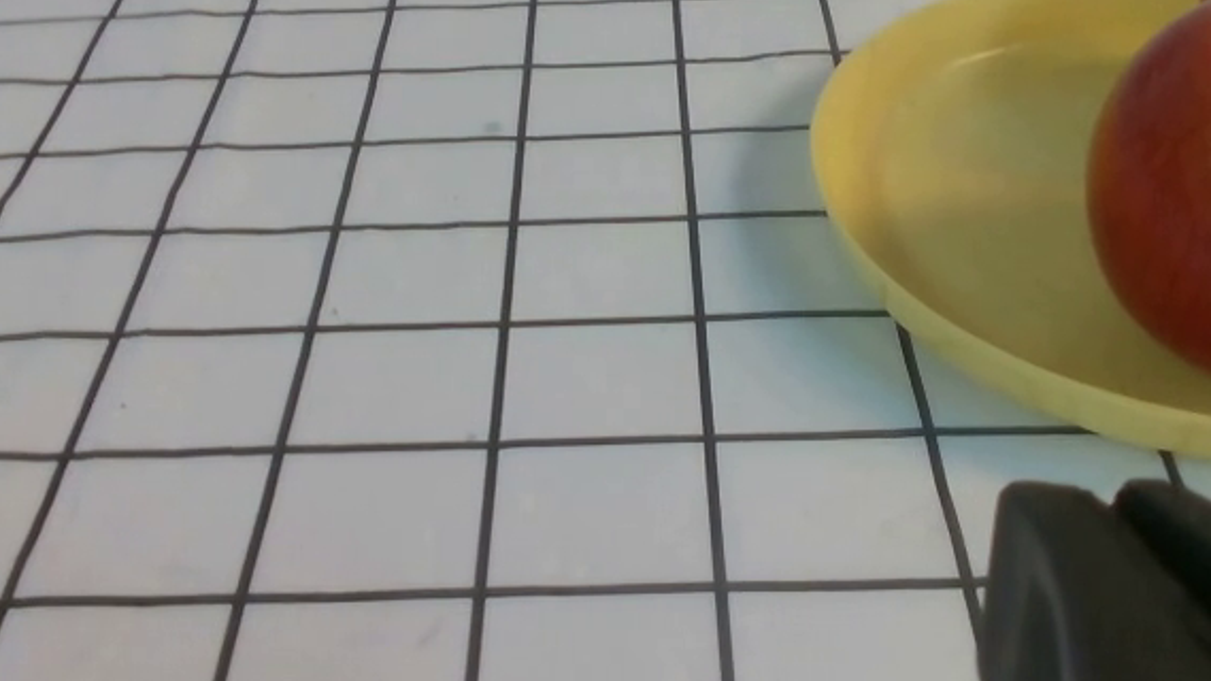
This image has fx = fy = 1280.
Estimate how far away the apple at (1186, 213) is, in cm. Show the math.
True span: about 7.0 cm
Opposite edges: (1186, 13), (1186, 358)
Span in the image = 358 - 13 = 345 px
Distance = focal length * true span / span in the image = 1280 * 7.0 / 345 = 26.0 cm
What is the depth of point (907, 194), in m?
0.335
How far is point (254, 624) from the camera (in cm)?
25.1
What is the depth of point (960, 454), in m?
0.271
